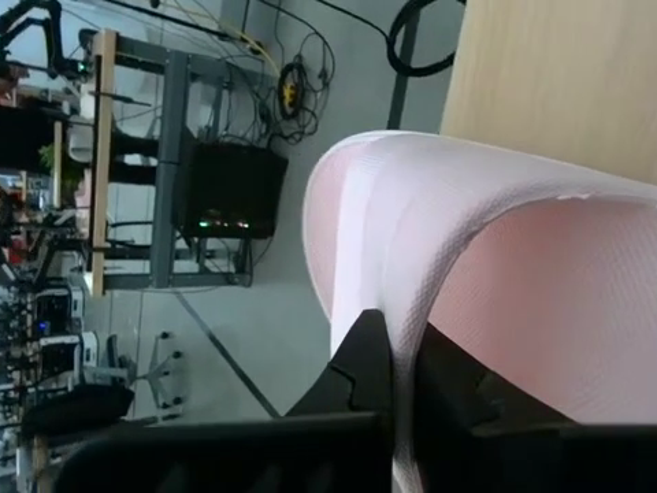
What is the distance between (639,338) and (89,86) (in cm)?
249.0

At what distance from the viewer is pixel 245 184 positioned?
2319 millimetres

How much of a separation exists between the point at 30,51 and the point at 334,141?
1647 millimetres

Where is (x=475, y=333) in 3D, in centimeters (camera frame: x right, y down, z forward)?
(5.0, 3.0, 14.8)

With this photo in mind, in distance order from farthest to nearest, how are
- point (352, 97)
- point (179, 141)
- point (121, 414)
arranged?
point (121, 414)
point (179, 141)
point (352, 97)

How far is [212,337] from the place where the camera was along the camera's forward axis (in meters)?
3.285

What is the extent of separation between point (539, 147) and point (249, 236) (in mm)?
2312

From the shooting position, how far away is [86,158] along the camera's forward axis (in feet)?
7.007

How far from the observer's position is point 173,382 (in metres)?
4.081

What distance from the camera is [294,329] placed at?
232.0cm

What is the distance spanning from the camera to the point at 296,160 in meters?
2.301

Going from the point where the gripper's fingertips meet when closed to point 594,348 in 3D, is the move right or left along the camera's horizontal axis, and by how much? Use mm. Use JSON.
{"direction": "right", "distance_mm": 68}

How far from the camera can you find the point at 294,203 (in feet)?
7.563

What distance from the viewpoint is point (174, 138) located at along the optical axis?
226.7cm

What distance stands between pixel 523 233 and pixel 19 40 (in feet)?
9.409

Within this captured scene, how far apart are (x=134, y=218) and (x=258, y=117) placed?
3.374 ft

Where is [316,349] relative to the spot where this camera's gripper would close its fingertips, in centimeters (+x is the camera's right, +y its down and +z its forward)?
(-7.0, 48.3, 205.2)

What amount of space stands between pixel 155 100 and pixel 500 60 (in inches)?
95.15

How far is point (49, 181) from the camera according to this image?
90.49 inches

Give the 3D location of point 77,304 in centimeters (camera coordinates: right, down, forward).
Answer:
(-270.7, 63.0, 492.4)

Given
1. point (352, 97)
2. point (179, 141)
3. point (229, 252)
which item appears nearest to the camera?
point (352, 97)

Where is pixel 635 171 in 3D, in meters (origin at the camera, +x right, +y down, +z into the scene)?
(0.099, -0.024, 0.136)

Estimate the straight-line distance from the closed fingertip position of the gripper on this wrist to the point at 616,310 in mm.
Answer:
73

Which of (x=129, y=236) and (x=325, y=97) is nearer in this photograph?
(x=325, y=97)

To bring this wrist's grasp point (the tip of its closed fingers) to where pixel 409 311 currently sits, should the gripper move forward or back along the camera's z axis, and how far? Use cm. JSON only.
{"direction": "back", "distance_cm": 2.4}

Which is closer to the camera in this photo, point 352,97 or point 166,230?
point 352,97

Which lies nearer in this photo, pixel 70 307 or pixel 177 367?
pixel 177 367
